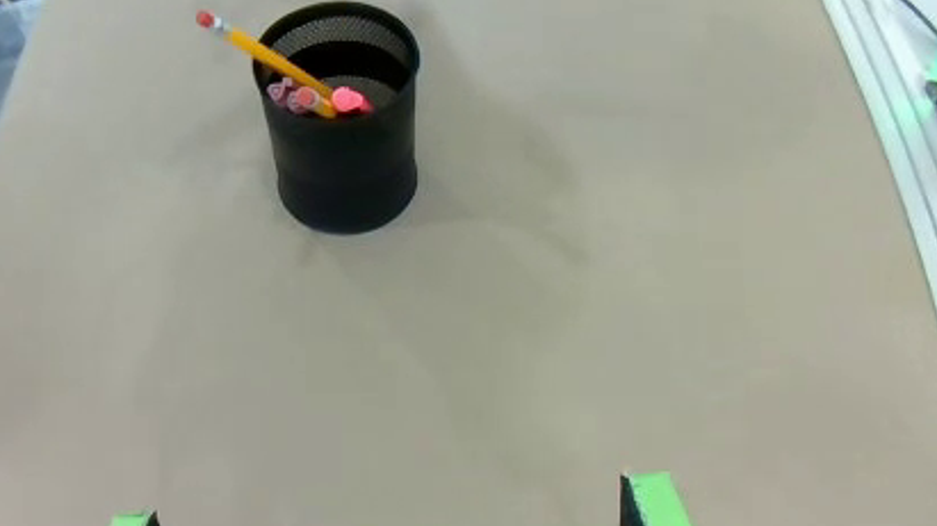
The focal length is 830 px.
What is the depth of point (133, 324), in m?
0.441
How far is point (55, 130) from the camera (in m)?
0.509
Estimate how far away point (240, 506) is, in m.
0.391
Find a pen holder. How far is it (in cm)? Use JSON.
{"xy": [345, 167], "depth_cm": 40.9}
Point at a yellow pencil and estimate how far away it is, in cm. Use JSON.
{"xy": [265, 58], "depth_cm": 36.9}
